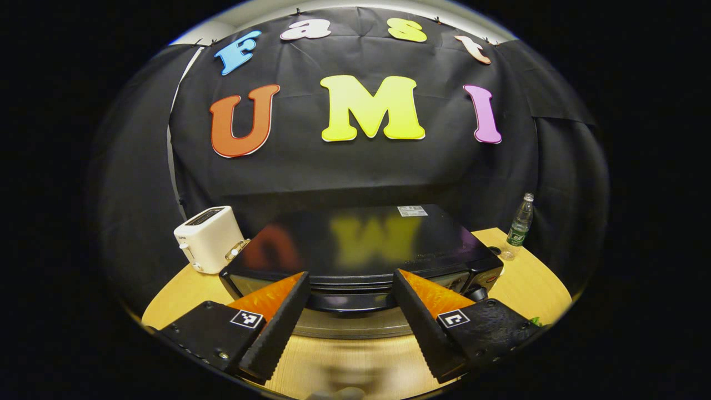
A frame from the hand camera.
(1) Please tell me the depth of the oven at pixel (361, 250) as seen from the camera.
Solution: The estimated depth of the oven at pixel (361, 250) from the camera is 18.5 cm.
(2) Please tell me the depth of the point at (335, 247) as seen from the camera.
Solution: The estimated depth of the point at (335, 247) from the camera is 19.3 cm.
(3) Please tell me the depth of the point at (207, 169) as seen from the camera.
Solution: The estimated depth of the point at (207, 169) from the camera is 47.2 cm.
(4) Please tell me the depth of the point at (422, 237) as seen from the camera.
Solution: The estimated depth of the point at (422, 237) from the camera is 19.8 cm.
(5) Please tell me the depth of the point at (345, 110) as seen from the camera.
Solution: The estimated depth of the point at (345, 110) from the camera is 46.5 cm.
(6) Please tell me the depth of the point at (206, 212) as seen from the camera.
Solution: The estimated depth of the point at (206, 212) from the camera is 39.6 cm.
